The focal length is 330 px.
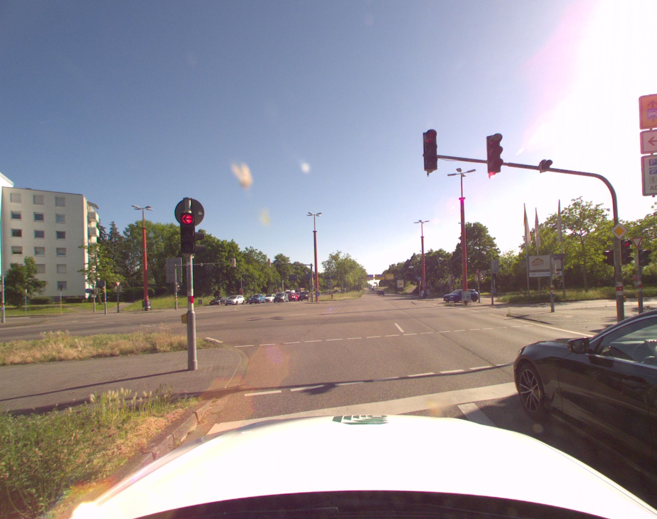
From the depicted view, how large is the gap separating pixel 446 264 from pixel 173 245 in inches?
2432

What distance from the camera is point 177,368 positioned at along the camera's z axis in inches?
278

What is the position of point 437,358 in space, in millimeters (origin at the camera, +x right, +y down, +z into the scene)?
(2447, 2176, 7088)

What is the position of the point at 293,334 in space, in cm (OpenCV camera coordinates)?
(-123, 271, 1202)

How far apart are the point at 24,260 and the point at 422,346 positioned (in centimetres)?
5861

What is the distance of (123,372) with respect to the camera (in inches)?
275

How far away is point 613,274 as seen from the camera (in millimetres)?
65760

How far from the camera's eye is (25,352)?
9.09m

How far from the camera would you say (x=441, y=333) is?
447 inches

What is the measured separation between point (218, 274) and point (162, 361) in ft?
195

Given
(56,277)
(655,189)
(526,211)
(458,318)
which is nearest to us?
(655,189)

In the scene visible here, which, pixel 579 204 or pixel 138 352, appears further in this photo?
pixel 579 204

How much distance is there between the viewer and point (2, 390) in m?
6.10

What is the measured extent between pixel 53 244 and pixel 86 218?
716 cm

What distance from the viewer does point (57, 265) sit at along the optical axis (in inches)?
2338

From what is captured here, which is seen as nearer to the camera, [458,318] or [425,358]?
[425,358]

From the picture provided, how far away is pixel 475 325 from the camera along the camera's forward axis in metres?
13.3

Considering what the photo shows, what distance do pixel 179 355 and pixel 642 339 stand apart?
29.9ft

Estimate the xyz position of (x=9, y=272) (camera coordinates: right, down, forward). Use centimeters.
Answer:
(-4959, 230, 5664)

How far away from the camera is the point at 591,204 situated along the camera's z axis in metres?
34.2

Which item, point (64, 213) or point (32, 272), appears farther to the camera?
point (64, 213)

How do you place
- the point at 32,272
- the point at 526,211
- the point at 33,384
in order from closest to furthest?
the point at 33,384 < the point at 526,211 < the point at 32,272

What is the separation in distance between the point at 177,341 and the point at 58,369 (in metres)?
2.84
